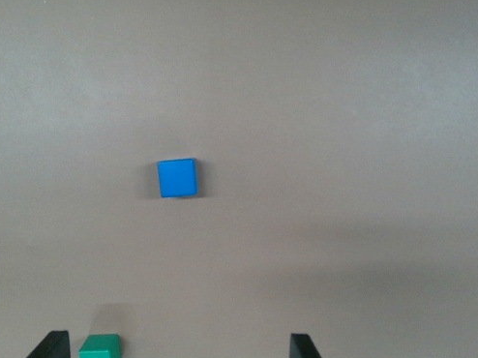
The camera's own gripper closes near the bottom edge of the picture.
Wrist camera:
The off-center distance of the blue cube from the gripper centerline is 2.8 cm left.
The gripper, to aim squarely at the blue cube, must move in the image up.
